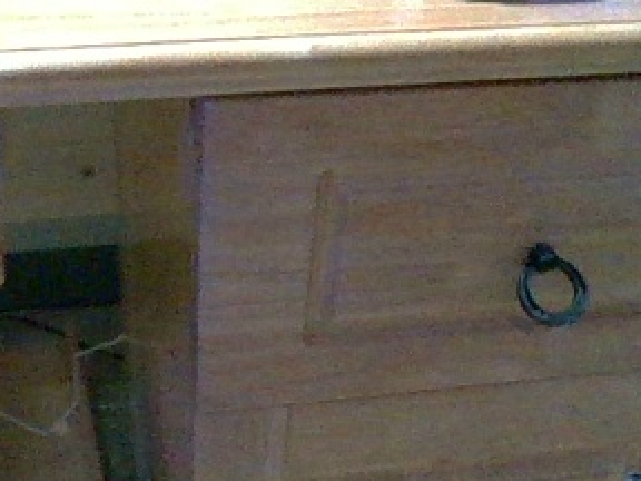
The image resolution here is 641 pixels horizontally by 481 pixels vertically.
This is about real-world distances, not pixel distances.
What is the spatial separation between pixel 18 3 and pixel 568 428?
0.45m

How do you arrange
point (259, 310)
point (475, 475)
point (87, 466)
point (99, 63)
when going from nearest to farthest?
1. point (99, 63)
2. point (259, 310)
3. point (475, 475)
4. point (87, 466)

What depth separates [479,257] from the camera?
536 millimetres

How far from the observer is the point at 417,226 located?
1.679ft

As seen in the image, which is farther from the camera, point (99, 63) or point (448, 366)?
point (448, 366)

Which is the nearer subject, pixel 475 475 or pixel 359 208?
pixel 359 208

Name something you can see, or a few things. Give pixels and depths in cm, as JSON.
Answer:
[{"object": "closed drawer", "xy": [526, 243], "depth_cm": 54.1}]

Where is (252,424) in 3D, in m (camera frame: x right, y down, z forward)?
(-0.042, 0.114, 0.547)

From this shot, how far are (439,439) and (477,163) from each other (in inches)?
7.80

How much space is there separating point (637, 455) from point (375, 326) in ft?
0.82

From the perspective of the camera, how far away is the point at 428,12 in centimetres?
50.5

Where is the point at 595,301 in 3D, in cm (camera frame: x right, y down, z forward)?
(16.7, 3.9, 58.0)

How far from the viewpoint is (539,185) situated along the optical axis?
0.53m

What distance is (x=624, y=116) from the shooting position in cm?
52.2

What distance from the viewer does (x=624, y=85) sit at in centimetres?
51.3

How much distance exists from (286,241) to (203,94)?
3.86 inches

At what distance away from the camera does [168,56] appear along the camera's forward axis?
0.42 m

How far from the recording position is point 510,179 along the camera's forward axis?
517mm
